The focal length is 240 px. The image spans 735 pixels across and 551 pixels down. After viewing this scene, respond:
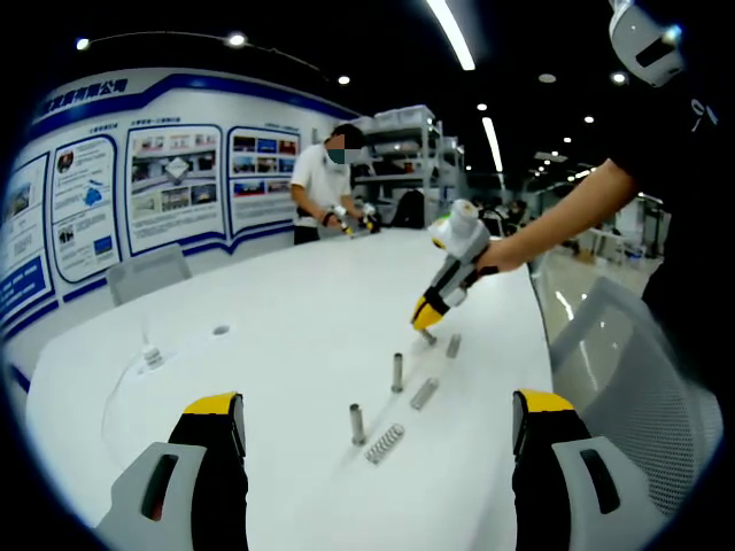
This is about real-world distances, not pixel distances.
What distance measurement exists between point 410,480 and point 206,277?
975 millimetres

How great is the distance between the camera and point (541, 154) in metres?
4.129

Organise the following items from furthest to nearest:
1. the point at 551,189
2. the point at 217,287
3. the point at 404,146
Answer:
the point at 551,189 → the point at 404,146 → the point at 217,287

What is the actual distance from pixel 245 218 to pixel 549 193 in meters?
5.930

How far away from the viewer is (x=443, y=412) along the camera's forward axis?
0.834ft

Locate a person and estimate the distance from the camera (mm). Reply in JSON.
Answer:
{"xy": [327, 189], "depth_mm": 1467}

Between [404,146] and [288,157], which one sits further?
[404,146]

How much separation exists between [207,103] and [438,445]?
103.84 inches

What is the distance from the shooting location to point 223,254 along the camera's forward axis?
197.2cm

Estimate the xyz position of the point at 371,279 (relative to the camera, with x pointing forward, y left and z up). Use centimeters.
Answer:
(72.7, 0.9, 0.5)

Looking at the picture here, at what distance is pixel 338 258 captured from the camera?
985 millimetres

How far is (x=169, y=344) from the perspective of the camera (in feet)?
1.184

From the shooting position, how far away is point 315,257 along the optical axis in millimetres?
1031

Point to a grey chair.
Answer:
(144, 272)

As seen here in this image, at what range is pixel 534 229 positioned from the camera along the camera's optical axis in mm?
282

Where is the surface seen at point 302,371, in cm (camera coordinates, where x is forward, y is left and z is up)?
(33.5, 10.7, -13.5)

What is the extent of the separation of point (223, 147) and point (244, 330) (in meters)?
2.135

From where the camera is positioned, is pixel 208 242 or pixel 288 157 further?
pixel 288 157

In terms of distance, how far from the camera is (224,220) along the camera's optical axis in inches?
75.24
